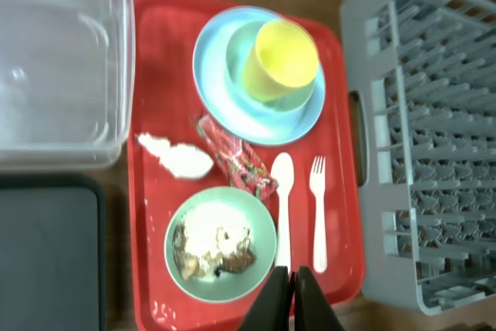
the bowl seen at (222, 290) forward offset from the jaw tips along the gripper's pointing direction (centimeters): 18
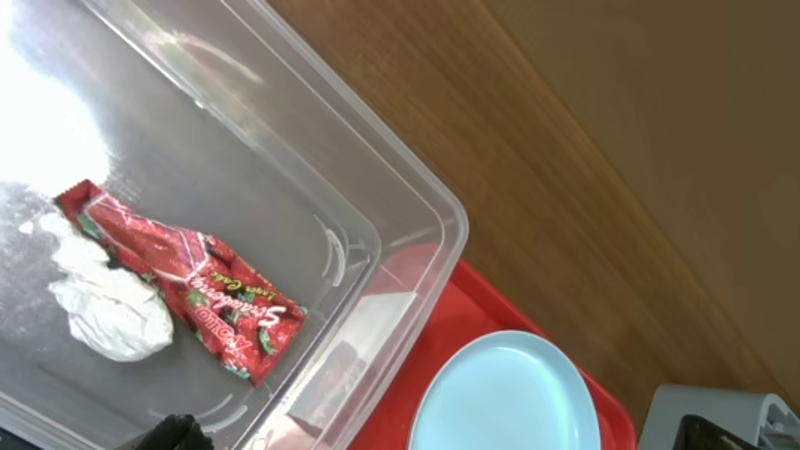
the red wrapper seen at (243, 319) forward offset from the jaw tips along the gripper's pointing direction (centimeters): 16
